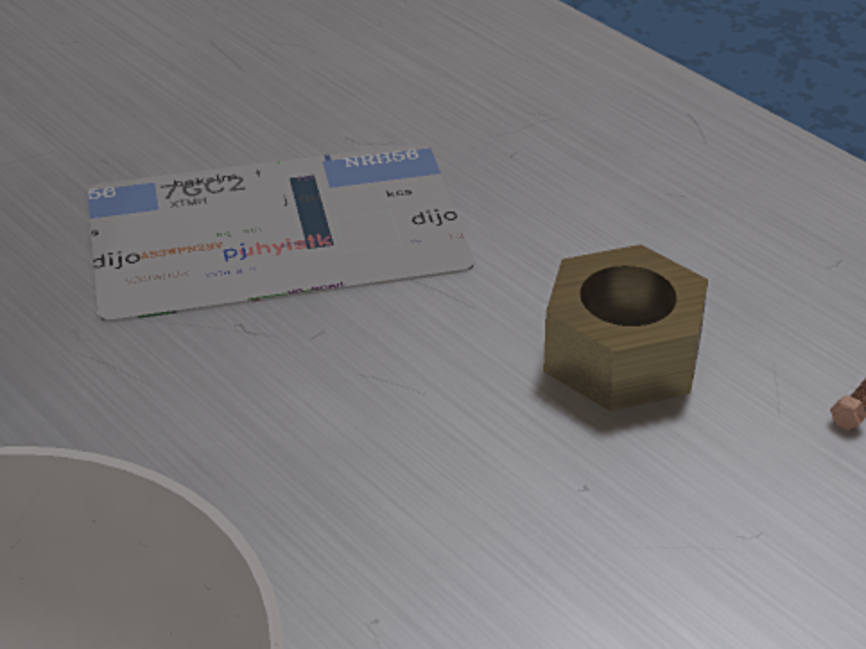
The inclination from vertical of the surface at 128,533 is 23 degrees.
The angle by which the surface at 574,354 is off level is 90 degrees.
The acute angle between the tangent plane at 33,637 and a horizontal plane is 48 degrees.
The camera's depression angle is 40 degrees.
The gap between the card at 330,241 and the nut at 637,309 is 2.7 centimetres.
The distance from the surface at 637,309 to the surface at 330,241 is 7.7 centimetres.
